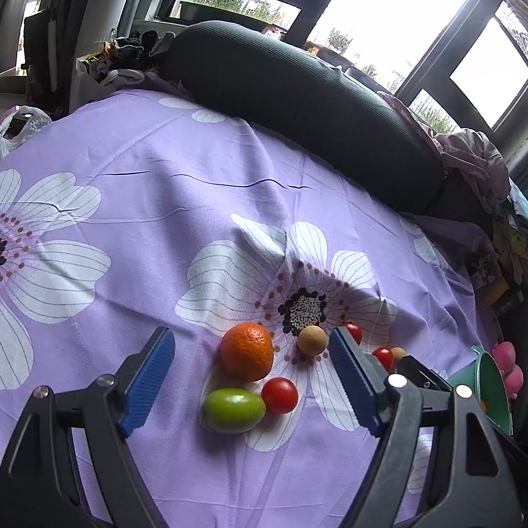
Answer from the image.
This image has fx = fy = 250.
depth of the green fruit @ <235, 411>: 131 mm.
the orange @ <247, 345> aperture needed: 34 mm.
camera-to-orange @ <247, 345> distance: 151 mm.
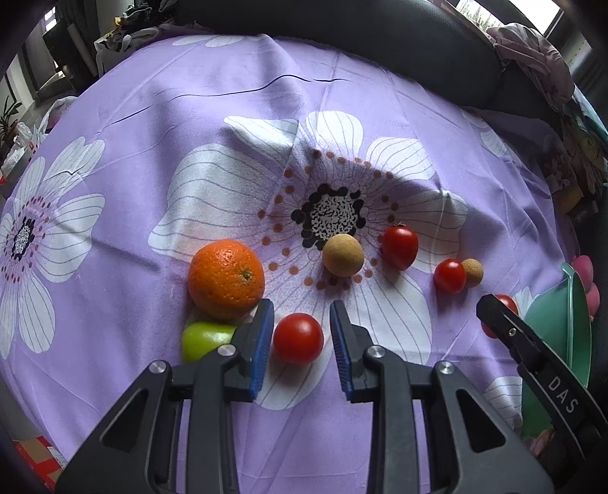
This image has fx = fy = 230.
depth of the round tan fruit @ <342, 252>: 134 mm.
the round tan fruit @ <342, 252> aperture needed: 26 mm.
camera-to-purple flowered cloth @ <279, 146> distance: 143 mm.
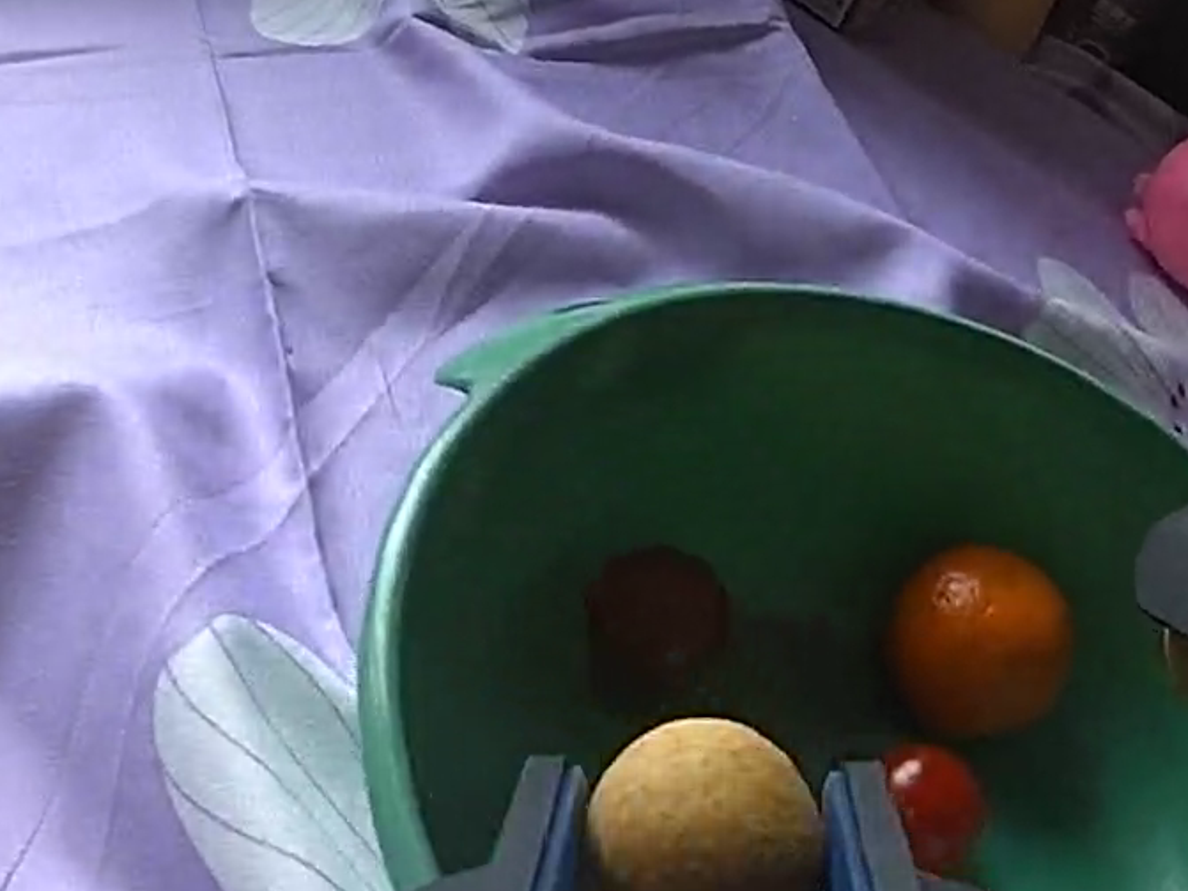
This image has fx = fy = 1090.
depth of the orange @ <976, 645>: 226 mm.
